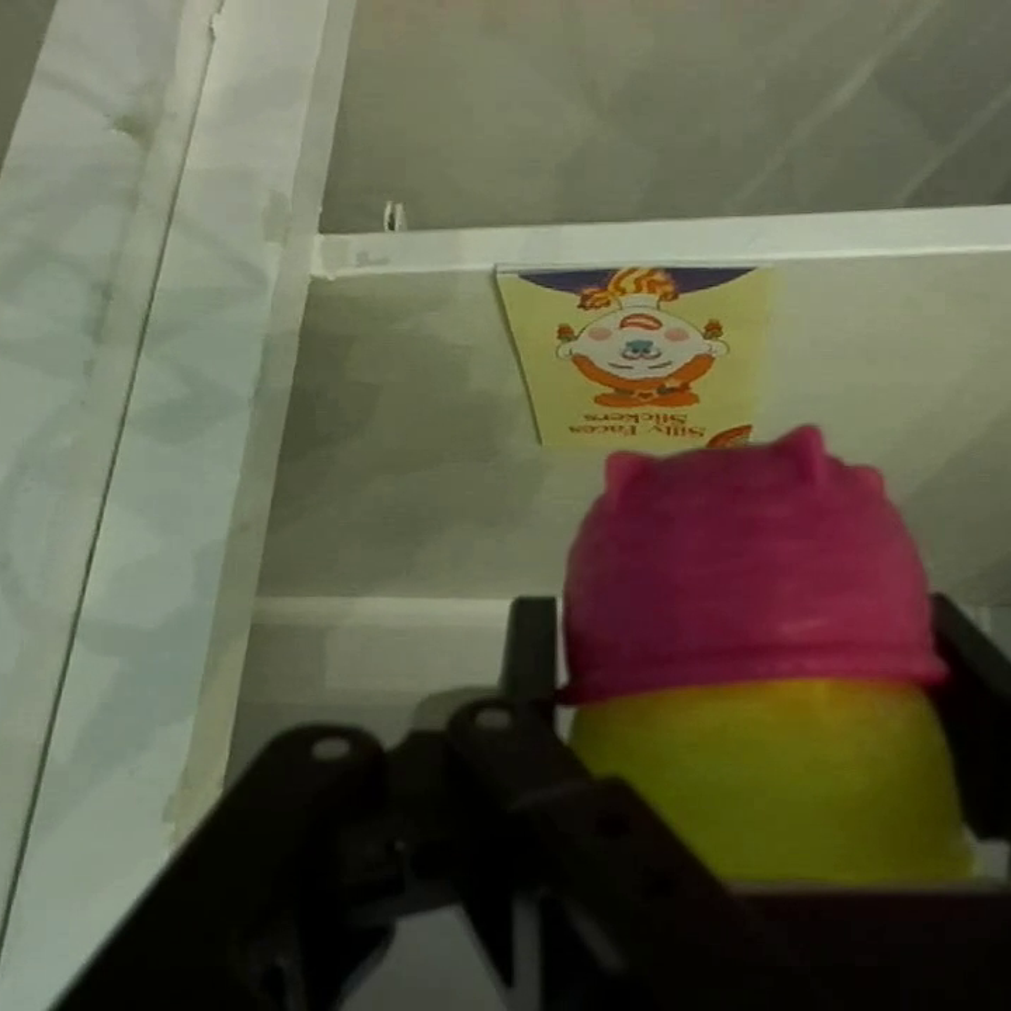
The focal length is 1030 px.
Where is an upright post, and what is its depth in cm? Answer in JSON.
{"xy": [204, 350], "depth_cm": 35.1}
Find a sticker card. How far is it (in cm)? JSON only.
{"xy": [638, 350], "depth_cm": 43.1}
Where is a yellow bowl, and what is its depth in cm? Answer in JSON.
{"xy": [782, 778], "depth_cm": 12.7}
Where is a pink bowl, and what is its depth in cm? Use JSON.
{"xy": [750, 575], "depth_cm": 14.0}
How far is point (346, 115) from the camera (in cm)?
67.8
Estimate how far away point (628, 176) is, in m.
0.71
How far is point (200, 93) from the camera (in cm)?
39.9
